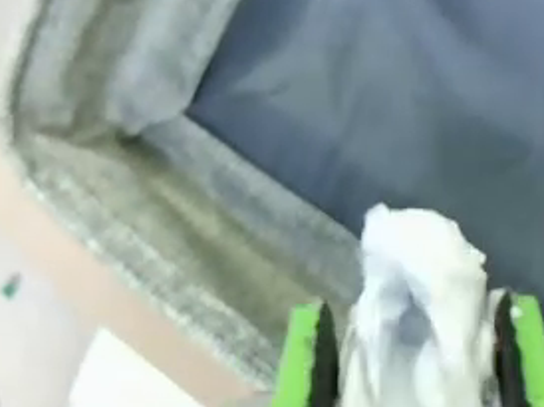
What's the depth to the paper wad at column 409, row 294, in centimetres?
13.3 cm, roughly.
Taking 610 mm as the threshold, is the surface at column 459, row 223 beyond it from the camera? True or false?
false
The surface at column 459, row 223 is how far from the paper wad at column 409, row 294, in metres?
Close to 0.154 m.
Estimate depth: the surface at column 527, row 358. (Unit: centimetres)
Somewhere near 11.7 cm.
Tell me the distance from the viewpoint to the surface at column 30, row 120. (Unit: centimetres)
Depth: 28.1 cm.
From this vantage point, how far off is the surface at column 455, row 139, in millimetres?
Estimated at 273 mm.
